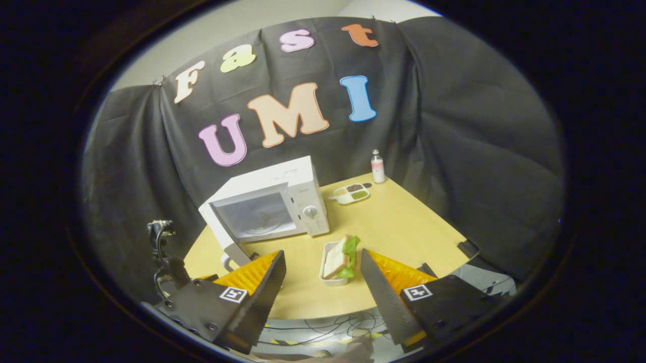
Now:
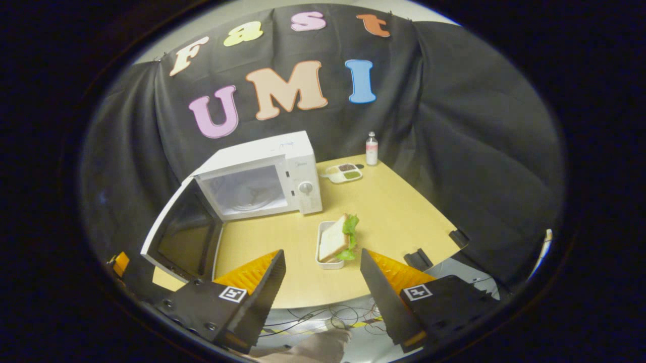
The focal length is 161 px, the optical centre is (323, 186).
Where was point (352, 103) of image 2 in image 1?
[353, 122]
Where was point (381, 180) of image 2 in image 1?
[389, 197]
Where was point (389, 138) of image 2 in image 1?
[396, 153]
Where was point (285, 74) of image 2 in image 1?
[284, 100]
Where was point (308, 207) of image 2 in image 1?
[315, 229]
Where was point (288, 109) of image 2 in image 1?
[292, 134]
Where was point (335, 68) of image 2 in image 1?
[331, 87]
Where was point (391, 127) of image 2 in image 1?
[396, 141]
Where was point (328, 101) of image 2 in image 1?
[330, 123]
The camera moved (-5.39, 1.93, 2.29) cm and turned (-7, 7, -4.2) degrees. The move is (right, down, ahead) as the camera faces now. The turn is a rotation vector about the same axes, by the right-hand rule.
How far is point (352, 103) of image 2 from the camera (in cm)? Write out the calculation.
Match in image 1: (353, 122)
Lens distortion: too large to triangulate
Depth by eye ≈ 72.5 cm
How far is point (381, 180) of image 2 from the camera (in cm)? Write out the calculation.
Match in image 1: (389, 197)
Lens distortion: small
With the camera's turn undone = (389, 197) rotated by (7, -7, 4.2) degrees = (367, 181)
Shift in x = 367 - 381 = -14 px
Pixels from centre = 367 - 323 = 44 px
Depth = (focal length × move right - pixels from centre × move ahead) / shift = (161 × (-5.39) - 44 × 2.29) / (-14) = (-867.79 - 100.76) / (-14) = -968.55 / (-14) = 69.2 cm
